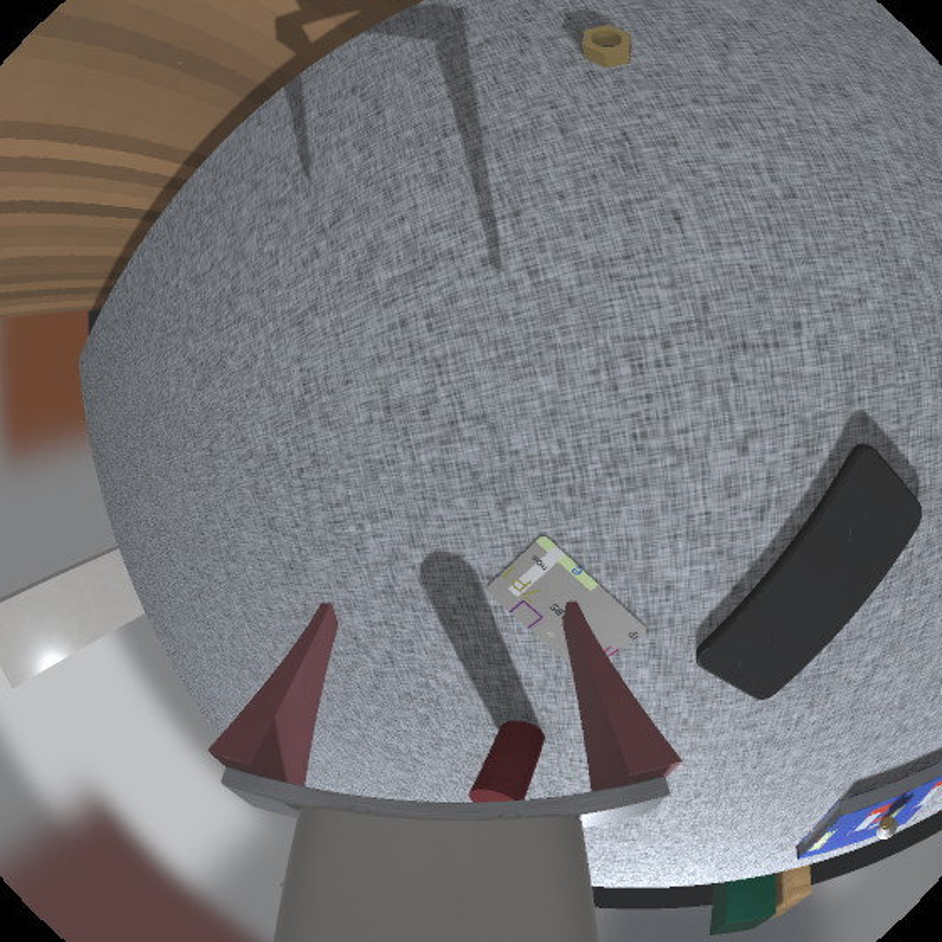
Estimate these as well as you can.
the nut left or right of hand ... right
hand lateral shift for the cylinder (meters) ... 0.034 to the right
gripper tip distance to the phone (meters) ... 0.193
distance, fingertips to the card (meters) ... 0.090
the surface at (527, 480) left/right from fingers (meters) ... 0.039 to the right
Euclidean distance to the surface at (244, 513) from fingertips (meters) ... 0.252
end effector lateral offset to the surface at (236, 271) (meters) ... 0.179 to the left
